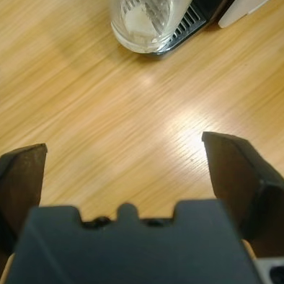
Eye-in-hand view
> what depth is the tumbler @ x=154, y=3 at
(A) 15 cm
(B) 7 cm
(A) 15 cm
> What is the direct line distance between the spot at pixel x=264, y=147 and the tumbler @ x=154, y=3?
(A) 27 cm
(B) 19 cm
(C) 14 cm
(B) 19 cm
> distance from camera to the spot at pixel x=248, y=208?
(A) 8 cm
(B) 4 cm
(A) 8 cm
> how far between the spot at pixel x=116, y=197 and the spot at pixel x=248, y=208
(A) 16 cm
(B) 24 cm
(A) 16 cm
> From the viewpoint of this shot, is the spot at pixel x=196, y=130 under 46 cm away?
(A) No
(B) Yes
(B) Yes
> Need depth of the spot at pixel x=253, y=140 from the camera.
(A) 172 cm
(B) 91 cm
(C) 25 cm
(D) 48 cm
(C) 25 cm
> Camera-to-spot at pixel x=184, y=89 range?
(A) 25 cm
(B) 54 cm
(A) 25 cm
